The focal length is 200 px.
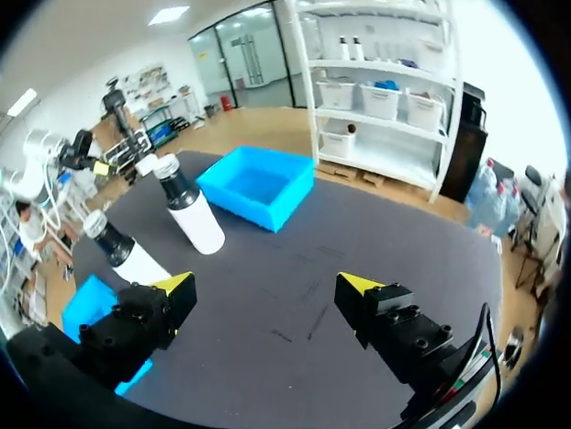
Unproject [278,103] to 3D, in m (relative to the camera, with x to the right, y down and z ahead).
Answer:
(-0.110, -2.189, 3.385)

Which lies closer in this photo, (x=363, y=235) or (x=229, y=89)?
(x=363, y=235)

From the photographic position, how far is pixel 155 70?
8.642 ft

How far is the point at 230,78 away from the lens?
336.6 centimetres

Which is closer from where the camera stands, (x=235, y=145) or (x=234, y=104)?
(x=235, y=145)

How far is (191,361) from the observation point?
208 mm

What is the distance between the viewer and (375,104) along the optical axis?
1.066m

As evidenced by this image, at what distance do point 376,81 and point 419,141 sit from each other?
2.155ft

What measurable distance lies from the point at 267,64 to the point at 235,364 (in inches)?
156.26

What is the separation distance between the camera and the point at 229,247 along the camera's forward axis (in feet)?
1.190

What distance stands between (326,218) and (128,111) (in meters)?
4.064

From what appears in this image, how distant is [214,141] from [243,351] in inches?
118.32

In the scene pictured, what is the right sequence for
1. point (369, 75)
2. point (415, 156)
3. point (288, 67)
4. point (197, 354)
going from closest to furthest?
point (197, 354), point (369, 75), point (415, 156), point (288, 67)

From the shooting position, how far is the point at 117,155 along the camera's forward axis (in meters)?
2.284

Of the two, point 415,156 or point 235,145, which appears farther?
point 235,145

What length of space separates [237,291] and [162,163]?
0.232 meters

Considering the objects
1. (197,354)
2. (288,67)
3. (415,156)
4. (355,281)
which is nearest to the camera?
(355,281)

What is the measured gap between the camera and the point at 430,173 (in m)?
1.277

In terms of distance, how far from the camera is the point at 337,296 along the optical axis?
0.104 metres

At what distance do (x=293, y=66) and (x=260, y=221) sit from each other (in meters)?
3.411

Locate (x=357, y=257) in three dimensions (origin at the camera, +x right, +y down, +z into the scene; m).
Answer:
(0.125, 0.075, 0.314)

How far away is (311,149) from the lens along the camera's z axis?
2.099m

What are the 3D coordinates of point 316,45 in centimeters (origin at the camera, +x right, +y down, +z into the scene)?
(50.2, -245.8, 200.8)
